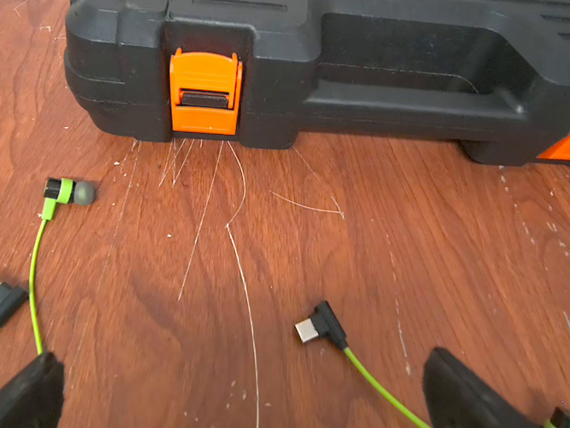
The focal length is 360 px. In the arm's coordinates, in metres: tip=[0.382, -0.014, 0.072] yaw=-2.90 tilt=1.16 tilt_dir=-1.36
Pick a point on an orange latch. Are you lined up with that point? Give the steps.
Orange latch: pixel (203, 75)
Where the gripper would land if it went straight down: (234, 410)
Offset right in the image ~ -0.020 m
Offset up in the image ~ 0.119 m
Image right, in the arm's axes = (cos(yaw), sin(yaw)) = (cos(-2.90), sin(-2.90)) = (-0.971, -0.239)
Image up, in the arm's axes = (-sin(yaw), cos(yaw)) = (0.239, -0.971)
Move = offset right * image right + offset up * image up = -0.020 * (-0.971, -0.239) + 0.119 * (0.239, -0.971) = (0.048, -0.111) m
Target = tip + move = (0.382, -0.014) + (0.048, -0.111) = (0.430, -0.125) m
Distance to move = sqrt(0.048**2 + (-0.111)**2) = 0.121 m
Lined up (within 0.02 m)? 0.121 >= 0.02, so no
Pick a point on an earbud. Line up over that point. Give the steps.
Earbud: pixel (63, 190)
Where the gripper would land if it went straight down: (234, 410)
Offset right in the image ~ -0.087 m
Offset up in the image ~ 0.084 m
Image right, in the arm's axes = (cos(yaw), sin(yaw)) = (cos(-2.90), sin(-2.90)) = (-0.971, -0.239)
Image up, in the arm's axes = (-sin(yaw), cos(yaw)) = (0.239, -0.971)
Move = offset right * image right + offset up * image up = -0.087 * (-0.971, -0.239) + 0.084 * (0.239, -0.971) = (0.105, -0.061) m
Target = tip + move = (0.382, -0.014) + (0.105, -0.061) = (0.487, -0.075) m
Distance to move = sqrt(0.105**2 + (-0.061)**2) = 0.121 m
Lined up already (within 0.02 m)? 0.121 >= 0.02, so no
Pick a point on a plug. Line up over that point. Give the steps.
Plug: pixel (5, 297)
Where the gripper would land if it went straight down: (234, 410)
Offset right in the image ~ -0.096 m
Offset up in the image ~ 0.035 m
Image right, in the arm's axes = (cos(yaw), sin(yaw)) = (cos(-2.90), sin(-2.90)) = (-0.971, -0.239)
Image up, in the arm's axes = (-sin(yaw), cos(yaw)) = (0.239, -0.971)
Move = offset right * image right + offset up * image up = -0.096 * (-0.971, -0.239) + 0.035 * (0.239, -0.971) = (0.102, -0.011) m
Target = tip + move = (0.382, -0.014) + (0.102, -0.011) = (0.484, -0.025) m
Distance to move = sqrt(0.102**2 + (-0.011)**2) = 0.103 m
Lined up already (within 0.02 m)? 0.103 >= 0.02, so no
